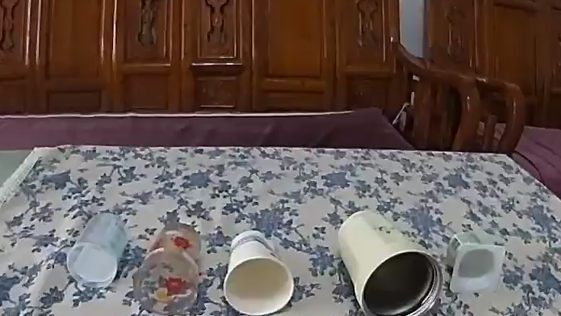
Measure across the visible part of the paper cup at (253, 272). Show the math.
Physical size ≈ 7.0 cm
Edge pixels: (227, 267), (293, 281)
Size in pixels = √((293 - 227)² + (281 - 267)²) = 67 px
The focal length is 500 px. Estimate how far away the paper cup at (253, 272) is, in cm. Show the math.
Distance from the camera = focal length × physical size / size in pixels = 500 × 7.0 / 67 = 52.2 cm
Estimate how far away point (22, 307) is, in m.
0.499
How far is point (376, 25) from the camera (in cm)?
150.3
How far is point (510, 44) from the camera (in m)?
1.501
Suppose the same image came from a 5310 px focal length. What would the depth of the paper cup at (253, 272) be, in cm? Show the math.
Distance from the camera = focal length × physical size / size in pixels = 5310 × 7.0 / 67 = 554.8 cm
